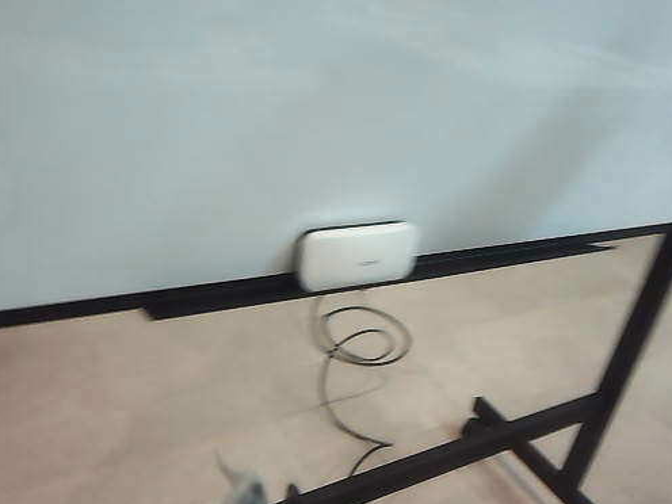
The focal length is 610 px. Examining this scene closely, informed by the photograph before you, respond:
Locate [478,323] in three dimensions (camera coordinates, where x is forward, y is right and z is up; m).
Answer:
(1.892, 0.440, -0.219)

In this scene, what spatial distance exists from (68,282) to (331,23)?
0.990ft

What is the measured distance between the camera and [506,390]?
1.609 m

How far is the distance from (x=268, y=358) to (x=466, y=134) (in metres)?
1.073

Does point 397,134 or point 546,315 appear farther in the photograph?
point 546,315

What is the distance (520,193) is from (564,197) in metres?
0.080

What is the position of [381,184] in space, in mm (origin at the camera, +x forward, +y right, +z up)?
(614, 45, 67)

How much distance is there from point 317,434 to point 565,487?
20.52 inches

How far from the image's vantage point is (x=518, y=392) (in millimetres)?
1610

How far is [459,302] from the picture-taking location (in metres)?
1.987

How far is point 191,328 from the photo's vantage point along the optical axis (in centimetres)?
165.3

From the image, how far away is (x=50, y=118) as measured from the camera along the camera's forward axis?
439 mm

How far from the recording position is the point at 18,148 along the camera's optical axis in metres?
0.438

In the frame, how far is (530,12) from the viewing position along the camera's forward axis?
0.608 metres

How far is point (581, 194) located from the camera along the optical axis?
783 millimetres

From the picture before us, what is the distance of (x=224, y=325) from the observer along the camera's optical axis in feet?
5.535

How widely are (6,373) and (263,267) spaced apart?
110.1 cm

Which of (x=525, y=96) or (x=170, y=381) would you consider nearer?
(x=525, y=96)

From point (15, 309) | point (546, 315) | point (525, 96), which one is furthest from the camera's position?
point (546, 315)

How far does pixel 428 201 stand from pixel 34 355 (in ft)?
3.936

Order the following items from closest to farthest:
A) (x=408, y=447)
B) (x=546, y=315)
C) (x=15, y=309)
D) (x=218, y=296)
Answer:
1. (x=15, y=309)
2. (x=218, y=296)
3. (x=408, y=447)
4. (x=546, y=315)

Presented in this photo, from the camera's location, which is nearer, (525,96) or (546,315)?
(525,96)

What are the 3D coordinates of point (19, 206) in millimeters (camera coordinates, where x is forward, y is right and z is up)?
(456, -234, 34)
